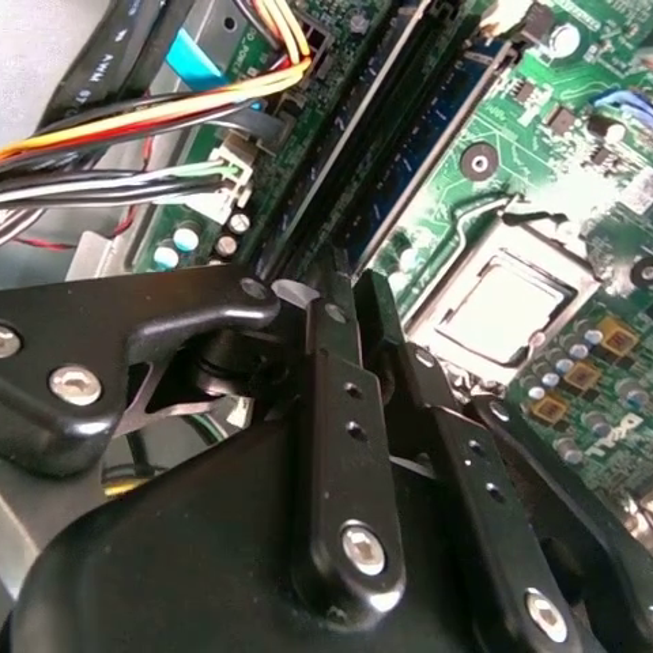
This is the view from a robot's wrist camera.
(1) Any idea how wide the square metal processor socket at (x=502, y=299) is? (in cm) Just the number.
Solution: 5.4
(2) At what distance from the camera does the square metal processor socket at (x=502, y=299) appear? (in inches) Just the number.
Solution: 7.3
